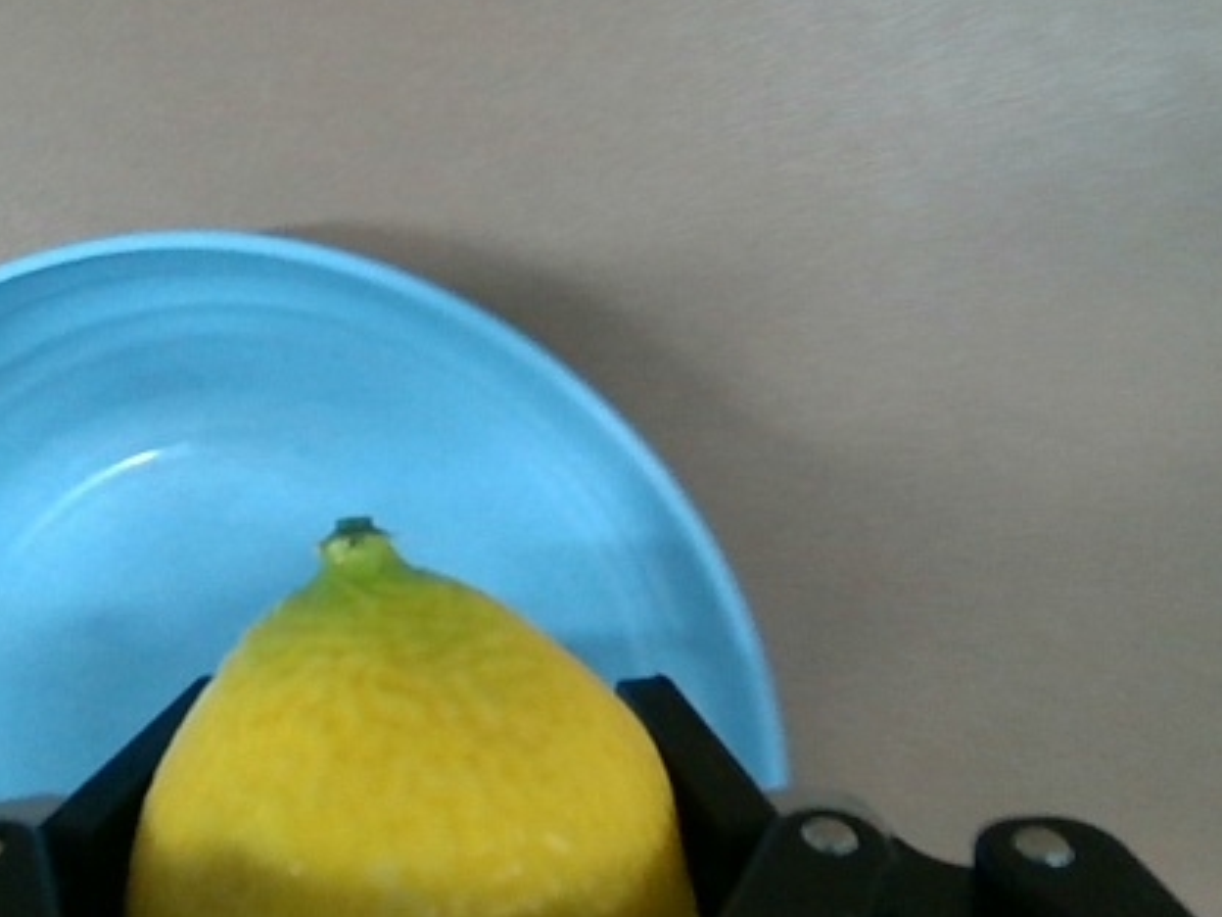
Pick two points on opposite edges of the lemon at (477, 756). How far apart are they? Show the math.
Actual size: about 5.1 cm
Edge pixels: (165, 756), (656, 756)
Size in pixels = 656 - 165 = 491 px
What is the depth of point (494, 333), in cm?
18.2
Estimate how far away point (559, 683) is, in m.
0.121
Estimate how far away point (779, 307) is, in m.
0.207
